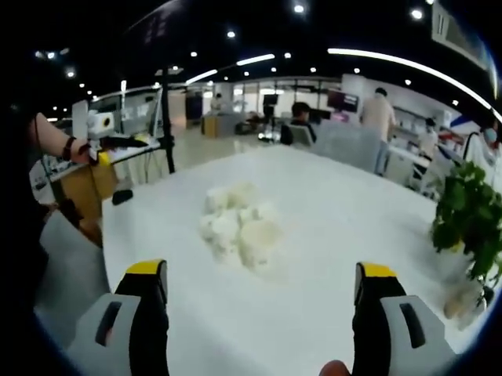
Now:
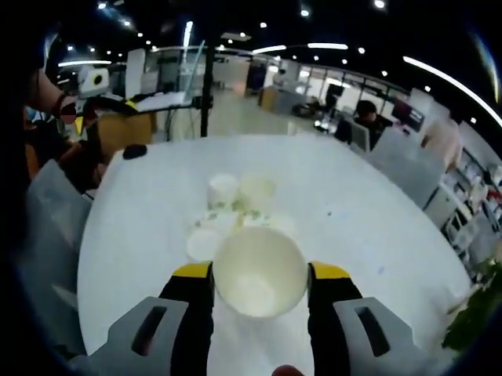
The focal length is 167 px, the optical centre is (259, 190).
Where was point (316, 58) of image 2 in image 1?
[246, 74]
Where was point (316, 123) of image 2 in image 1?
[260, 136]
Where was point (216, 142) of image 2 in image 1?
[188, 173]
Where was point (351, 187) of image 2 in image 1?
[305, 176]
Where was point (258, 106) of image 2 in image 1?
[202, 134]
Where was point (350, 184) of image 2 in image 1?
[303, 174]
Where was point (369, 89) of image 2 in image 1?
[303, 88]
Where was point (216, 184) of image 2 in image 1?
[212, 195]
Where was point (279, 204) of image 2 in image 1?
[256, 201]
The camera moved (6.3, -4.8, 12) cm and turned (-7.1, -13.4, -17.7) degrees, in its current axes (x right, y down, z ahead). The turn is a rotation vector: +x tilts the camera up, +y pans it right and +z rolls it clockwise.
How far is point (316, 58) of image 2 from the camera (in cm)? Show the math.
Same point in image 1: (246, 74)
Lens distortion: too large to triangulate
Depth by eye ≈ 436.6 cm
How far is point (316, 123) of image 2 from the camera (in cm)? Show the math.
Same point in image 1: (260, 136)
Lens distortion: too large to triangulate
Depth by eye ≈ 478.2 cm
